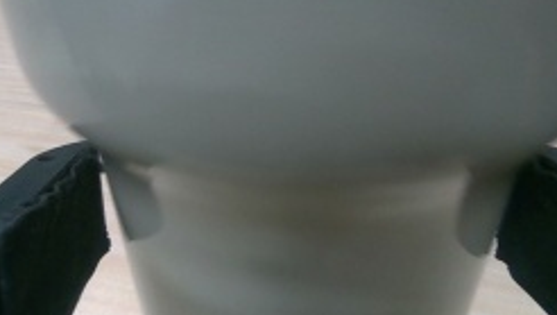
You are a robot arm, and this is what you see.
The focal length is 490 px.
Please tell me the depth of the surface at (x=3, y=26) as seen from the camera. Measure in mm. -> 496mm.
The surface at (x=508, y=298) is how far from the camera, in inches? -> 8.7in.
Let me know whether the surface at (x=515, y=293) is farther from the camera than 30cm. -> No.
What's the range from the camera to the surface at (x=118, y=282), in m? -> 0.227m.
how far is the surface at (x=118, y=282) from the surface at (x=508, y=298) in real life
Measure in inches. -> 6.8in.
